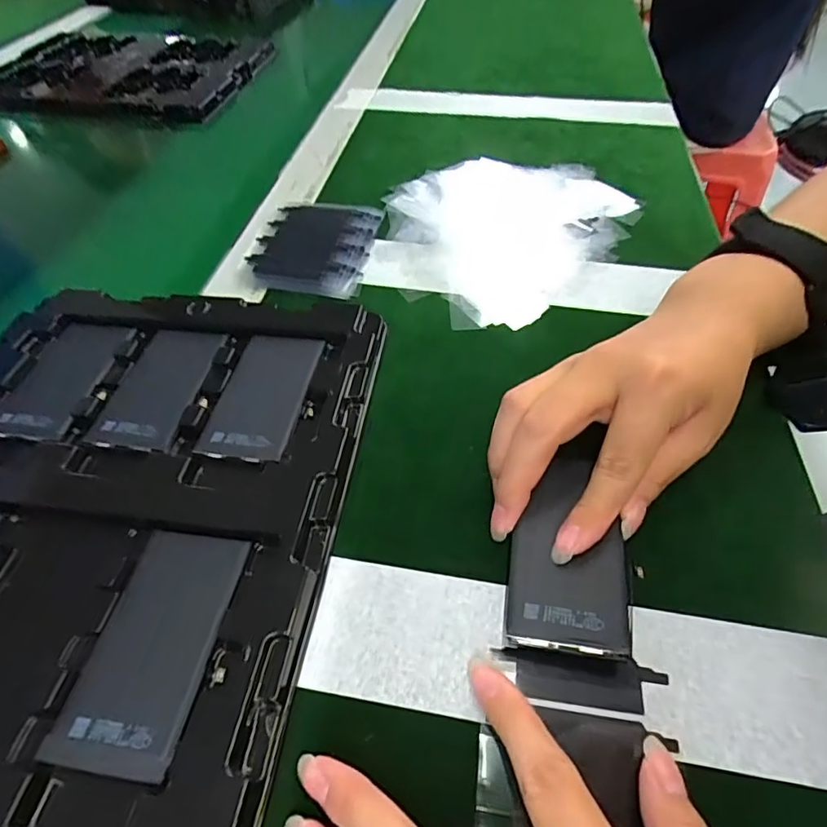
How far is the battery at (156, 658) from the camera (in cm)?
19.8
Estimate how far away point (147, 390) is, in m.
0.28
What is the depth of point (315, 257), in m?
0.36
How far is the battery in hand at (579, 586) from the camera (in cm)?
21.7
